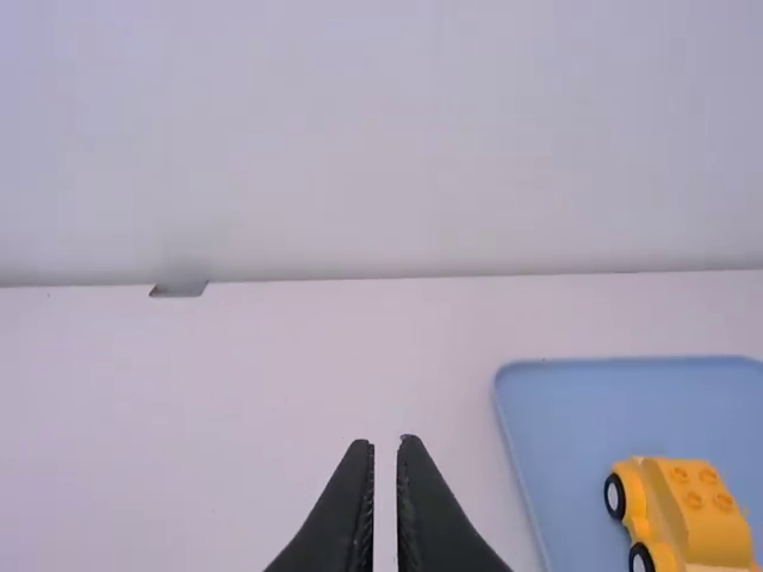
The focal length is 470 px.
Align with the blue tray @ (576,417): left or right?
Right, I think.
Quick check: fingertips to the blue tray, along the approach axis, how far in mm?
240 mm or so.
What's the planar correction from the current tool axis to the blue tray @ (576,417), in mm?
You'd move 163 mm to the right and 197 mm down.
